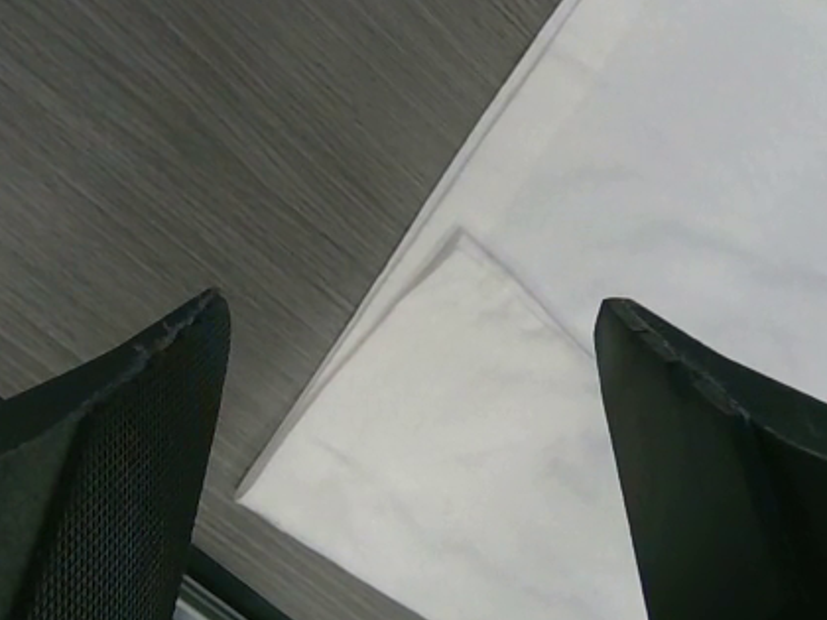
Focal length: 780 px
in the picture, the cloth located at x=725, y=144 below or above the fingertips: above
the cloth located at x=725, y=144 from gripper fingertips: 25 centimeters
